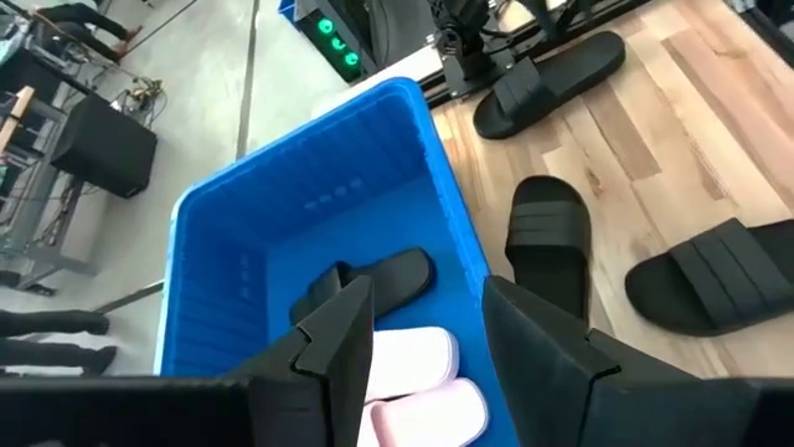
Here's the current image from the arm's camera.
[request] Is the strap at pixel <742, 287> less than 200 millimetres away from the gripper tips or not?
[reply] No
